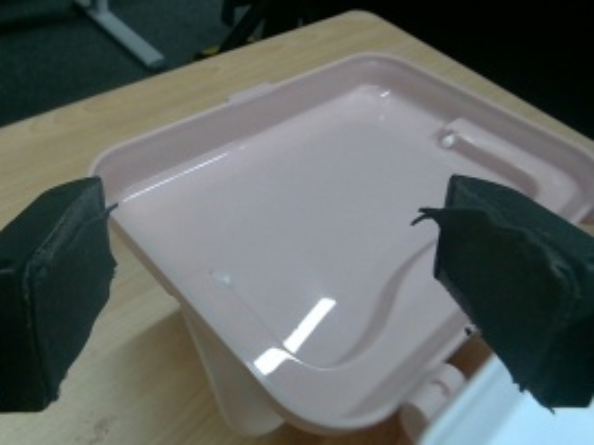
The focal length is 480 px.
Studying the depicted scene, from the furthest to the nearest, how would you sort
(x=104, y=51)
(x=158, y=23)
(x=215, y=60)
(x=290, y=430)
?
(x=158, y=23)
(x=104, y=51)
(x=215, y=60)
(x=290, y=430)

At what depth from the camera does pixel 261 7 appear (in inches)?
54.20

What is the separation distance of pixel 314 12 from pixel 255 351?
136.4 centimetres

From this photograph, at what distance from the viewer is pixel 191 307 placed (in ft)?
0.568

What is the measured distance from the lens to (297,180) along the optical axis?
24.6 cm

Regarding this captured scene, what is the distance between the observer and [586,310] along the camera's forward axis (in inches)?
2.98

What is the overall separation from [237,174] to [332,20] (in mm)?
397

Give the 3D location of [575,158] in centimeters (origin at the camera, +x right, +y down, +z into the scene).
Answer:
(13.8, -3.2, 25.3)

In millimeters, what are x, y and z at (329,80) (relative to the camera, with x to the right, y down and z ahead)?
(19, -86, 289)

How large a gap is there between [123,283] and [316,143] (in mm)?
144

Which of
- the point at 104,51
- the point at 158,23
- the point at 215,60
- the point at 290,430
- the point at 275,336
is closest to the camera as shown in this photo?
the point at 275,336

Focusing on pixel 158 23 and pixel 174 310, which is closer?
pixel 174 310

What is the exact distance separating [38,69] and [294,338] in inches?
61.31

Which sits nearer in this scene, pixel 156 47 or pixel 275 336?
pixel 275 336

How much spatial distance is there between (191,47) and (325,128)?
151.0cm

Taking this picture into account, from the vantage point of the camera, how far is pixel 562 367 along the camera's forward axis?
0.260 feet

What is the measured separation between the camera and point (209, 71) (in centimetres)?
45.4

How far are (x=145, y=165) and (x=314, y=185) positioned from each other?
0.085 meters

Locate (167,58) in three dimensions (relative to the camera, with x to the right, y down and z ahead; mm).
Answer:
(-437, -555, 1561)

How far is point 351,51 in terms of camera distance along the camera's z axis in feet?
1.746

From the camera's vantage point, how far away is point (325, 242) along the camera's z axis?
0.722ft

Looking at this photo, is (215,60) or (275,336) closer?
(275,336)

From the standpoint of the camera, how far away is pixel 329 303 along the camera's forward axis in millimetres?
196
